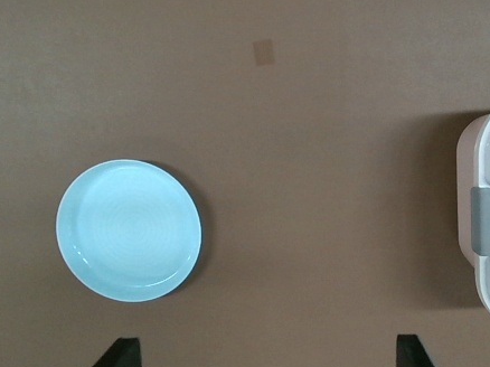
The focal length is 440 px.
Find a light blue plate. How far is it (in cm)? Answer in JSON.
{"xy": [128, 218], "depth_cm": 56.2}
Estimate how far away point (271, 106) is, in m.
0.540
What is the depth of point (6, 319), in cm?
58.9
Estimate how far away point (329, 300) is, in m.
0.573
